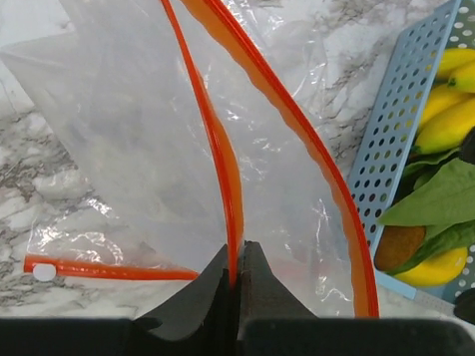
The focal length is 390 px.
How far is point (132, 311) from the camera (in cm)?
32.9
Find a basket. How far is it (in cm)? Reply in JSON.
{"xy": [465, 22], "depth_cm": 39.8}
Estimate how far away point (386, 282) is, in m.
0.337
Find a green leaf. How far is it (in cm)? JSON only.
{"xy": [465, 191], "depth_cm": 34.2}
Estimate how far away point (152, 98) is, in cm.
32.9
